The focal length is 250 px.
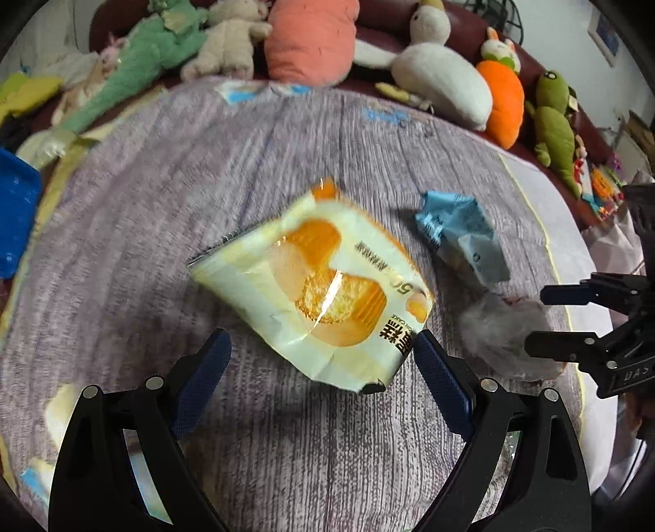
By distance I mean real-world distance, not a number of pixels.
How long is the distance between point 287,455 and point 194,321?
99 mm

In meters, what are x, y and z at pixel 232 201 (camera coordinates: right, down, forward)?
(-0.072, -0.053, 0.193)

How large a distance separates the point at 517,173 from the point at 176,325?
1.812 feet

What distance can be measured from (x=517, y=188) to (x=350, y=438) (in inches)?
17.25

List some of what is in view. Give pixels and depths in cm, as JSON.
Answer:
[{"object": "grey-lilac wood-grain patterned cloth", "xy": [135, 229], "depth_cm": 16.2}]

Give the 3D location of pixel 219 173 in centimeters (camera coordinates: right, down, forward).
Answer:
(-9.3, -8.5, 20.6)

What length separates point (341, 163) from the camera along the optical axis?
24.1 centimetres

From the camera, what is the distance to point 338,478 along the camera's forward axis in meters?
0.106

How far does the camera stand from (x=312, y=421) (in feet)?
0.411

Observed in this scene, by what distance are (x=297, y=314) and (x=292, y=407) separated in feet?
0.202

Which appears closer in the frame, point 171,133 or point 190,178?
point 190,178

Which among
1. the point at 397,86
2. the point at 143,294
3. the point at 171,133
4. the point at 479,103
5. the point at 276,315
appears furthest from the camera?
the point at 397,86

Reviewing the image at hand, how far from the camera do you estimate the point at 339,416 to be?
0.127 meters

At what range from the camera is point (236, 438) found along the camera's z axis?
0.114 metres

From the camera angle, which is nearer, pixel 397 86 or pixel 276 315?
pixel 276 315

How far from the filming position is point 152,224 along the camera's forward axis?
0.167m

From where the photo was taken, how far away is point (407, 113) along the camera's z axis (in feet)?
1.092

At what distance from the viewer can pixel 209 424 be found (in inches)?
4.55
